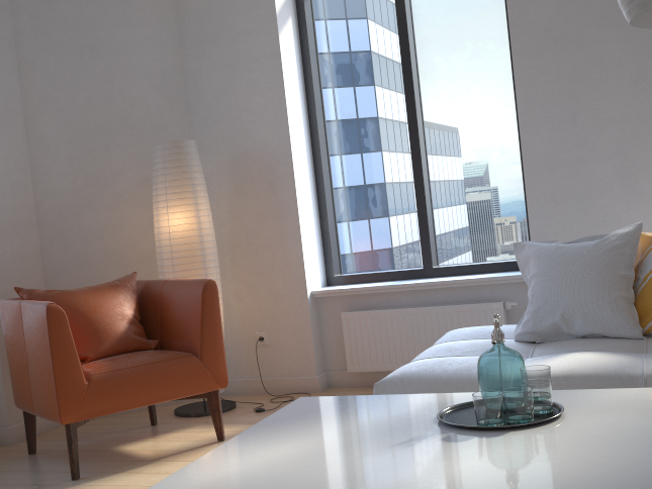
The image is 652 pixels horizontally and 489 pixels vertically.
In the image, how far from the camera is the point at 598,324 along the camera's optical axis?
11.7 feet

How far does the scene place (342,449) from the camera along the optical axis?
2.23 meters

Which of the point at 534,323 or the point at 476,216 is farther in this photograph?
the point at 476,216

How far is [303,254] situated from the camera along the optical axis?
5307mm

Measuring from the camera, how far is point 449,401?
2.66 m

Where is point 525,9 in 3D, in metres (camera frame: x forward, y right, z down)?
(4.79, 1.03, -1.23)

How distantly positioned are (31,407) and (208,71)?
7.65ft

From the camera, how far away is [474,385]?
3153 mm

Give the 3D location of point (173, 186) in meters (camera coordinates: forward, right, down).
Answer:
(4.94, -0.85, -0.32)

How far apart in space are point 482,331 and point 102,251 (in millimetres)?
2376

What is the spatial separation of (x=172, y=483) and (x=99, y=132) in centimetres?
356

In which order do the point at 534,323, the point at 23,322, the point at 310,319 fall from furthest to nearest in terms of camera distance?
1. the point at 310,319
2. the point at 23,322
3. the point at 534,323

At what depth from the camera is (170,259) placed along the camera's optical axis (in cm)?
494

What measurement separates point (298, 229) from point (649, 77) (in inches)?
80.3

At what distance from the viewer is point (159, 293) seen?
4.58 meters

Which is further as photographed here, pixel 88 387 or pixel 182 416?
pixel 182 416

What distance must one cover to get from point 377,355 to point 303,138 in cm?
138

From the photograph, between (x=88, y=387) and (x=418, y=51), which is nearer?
(x=88, y=387)

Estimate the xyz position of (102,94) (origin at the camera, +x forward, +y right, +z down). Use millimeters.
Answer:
(5275, -1328, -893)

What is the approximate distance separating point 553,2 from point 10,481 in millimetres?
3567

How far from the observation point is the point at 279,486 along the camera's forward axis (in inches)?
77.4

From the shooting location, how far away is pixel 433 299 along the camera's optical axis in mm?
5208

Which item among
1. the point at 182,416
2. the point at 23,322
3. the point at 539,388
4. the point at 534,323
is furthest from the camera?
the point at 182,416
